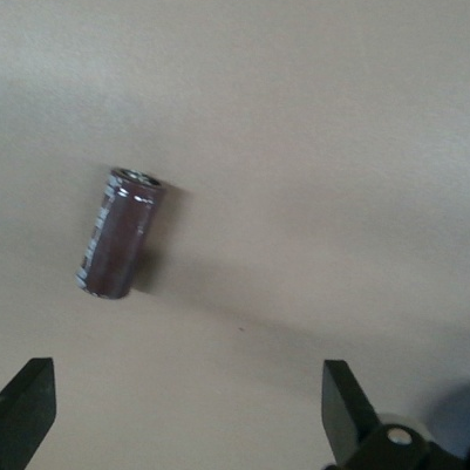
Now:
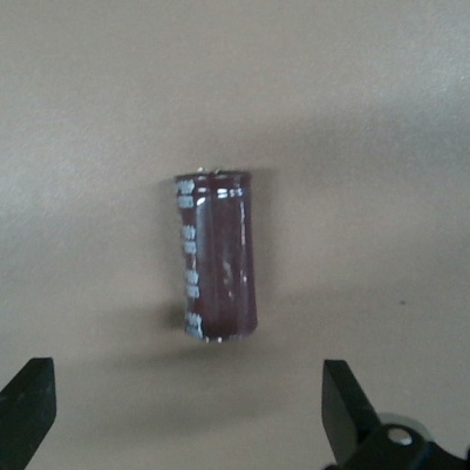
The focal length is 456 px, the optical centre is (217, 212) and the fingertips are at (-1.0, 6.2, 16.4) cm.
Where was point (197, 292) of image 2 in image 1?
[91, 255]
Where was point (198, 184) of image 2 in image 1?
[122, 184]
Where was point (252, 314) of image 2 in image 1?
[126, 287]
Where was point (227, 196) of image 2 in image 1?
[141, 200]
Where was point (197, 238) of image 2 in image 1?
[105, 219]
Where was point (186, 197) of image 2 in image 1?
[110, 188]
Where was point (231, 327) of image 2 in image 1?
[104, 289]
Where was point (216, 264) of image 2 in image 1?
[111, 242]
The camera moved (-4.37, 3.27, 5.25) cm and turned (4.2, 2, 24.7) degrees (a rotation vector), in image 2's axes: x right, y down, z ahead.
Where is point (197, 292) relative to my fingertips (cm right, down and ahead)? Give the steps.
In image 1: (91, 255)
Lens distortion: small
With the camera's turn undone = (91, 255) rotated by (-4.2, -2, -24.7) degrees = (110, 342)
Disparity in x = 110 − 197 = -87 px
Pixels from centre = 110 − 217 = -107 px
Depth = (focal length × move right − pixels from centre × move ahead) ÷ disparity = (456 × (-4.37) − (-107) × 5.25) ÷ (-87) = (-1992.72 − (-561.75)) ÷ (-87) = -1430.97 ÷ (-87) = 16.4 cm
Right of the camera = (x − centre x) × depth ÷ focal length = (197 − 217) × 16.4 ÷ 456 = -0.7 cm
Down from the camera = (y − centre y) × depth ÷ focal length = (292 − 212) × 16.4 ÷ 456 = 2.9 cm
From the fingertips = (right, down, depth) − fingertips = (-0.7, 2.9, 16.4) − (-1.0, 6.2, 16.4) = (0.3, -3.3, 0.0) cm
Is that point where the fingertips would close? no
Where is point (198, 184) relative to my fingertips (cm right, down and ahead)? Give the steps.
In image 1: (122, 184)
Lens distortion: small
With the camera's turn undone = (122, 184) rotated by (-4.2, -2, -24.7) degrees = (110, 262)
Disparity in x = 110 − 198 = -88 px
Pixels from centre = 110 − 217 = -107 px
Depth = (focal length × move right − pixels from centre × move ahead) ÷ disparity = (456 × (-4.37) − (-107) × 5.25) ÷ (-88) = (-1992.72 − (-561.75)) ÷ (-88) = -1430.97 ÷ (-88) = 16.3 cm
Right of the camera = (x − centre x) × depth ÷ focal length = (198 − 217) × 16.3 ÷ 456 = -0.7 cm
Down from the camera = (y − centre y) × depth ÷ focal length = (184 − 212) × 16.3 ÷ 456 = -1.0 cm
From the fingertips = (right, down, depth) − fingertips = (-0.7, -1.0, 16.3) − (-1.0, 6.2, 16.4) = (0.3, -7.2, -0.1) cm
Is that point where the fingertips would close? no
